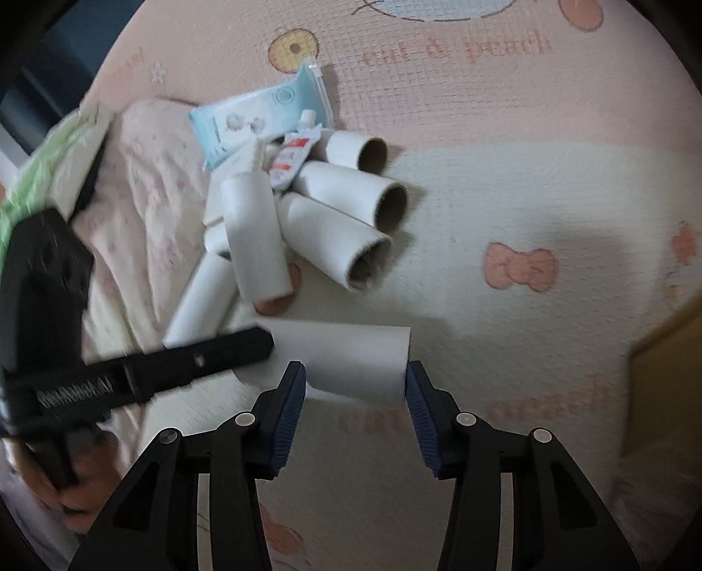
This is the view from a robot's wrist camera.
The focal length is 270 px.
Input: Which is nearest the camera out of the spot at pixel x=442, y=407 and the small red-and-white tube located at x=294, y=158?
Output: the spot at pixel x=442, y=407
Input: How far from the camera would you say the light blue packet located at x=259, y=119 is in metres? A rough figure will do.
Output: 0.25m
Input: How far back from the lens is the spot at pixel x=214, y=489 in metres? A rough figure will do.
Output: 0.05m
